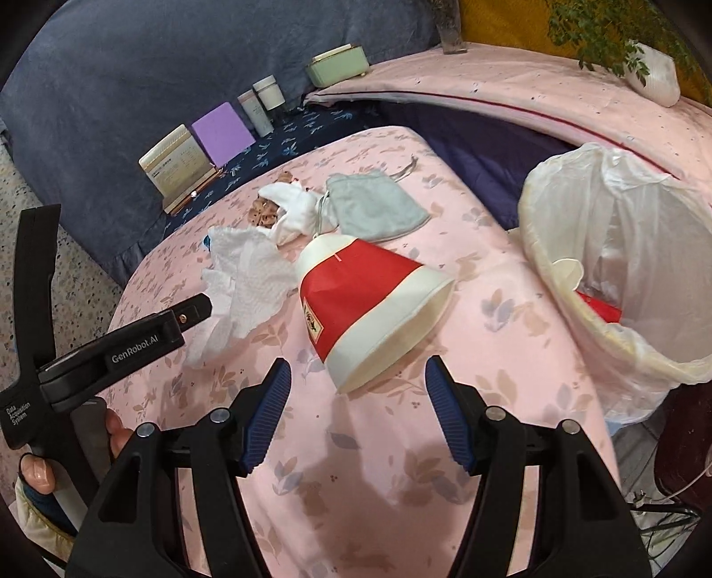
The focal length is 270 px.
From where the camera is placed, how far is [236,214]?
37.8 cm

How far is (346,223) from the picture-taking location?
222 millimetres

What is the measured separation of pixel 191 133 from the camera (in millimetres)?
730

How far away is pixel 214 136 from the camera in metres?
0.752

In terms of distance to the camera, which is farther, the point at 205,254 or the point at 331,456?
the point at 205,254

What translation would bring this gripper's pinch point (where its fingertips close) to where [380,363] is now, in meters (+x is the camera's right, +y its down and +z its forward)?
(0.012, 0.005, 0.018)

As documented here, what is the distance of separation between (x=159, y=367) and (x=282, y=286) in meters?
0.187

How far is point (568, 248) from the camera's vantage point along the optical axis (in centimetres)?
26.7

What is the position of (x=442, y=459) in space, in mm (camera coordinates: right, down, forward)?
(44, 88, 116)

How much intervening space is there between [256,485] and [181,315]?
12.0cm

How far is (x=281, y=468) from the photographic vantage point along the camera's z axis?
0.456ft

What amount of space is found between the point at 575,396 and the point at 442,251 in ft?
0.444

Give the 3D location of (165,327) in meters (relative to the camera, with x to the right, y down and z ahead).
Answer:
(-0.093, 0.019, 0.108)

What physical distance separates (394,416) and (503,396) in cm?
6.2

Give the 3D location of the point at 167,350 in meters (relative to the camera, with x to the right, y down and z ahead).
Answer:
(-0.092, 0.030, 0.107)

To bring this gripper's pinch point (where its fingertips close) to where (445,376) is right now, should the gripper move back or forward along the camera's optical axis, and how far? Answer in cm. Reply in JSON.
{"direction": "back", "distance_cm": 3.1}

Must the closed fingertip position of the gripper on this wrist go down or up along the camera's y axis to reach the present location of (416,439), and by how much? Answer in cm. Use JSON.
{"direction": "down", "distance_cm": 4.4}

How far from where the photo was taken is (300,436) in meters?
0.150

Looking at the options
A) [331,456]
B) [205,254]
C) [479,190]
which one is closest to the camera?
[331,456]

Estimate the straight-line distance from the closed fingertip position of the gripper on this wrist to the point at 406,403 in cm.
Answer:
4.0

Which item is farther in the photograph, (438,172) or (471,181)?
(471,181)

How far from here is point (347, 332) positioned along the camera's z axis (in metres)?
0.144

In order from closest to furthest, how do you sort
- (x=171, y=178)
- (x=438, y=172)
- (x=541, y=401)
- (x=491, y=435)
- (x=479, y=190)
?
(x=491, y=435) → (x=541, y=401) → (x=438, y=172) → (x=479, y=190) → (x=171, y=178)

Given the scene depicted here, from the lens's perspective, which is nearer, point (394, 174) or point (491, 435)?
point (491, 435)

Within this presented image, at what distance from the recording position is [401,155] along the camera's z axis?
30.5 cm

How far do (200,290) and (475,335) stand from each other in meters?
0.295

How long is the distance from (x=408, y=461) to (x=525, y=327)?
3.90 inches
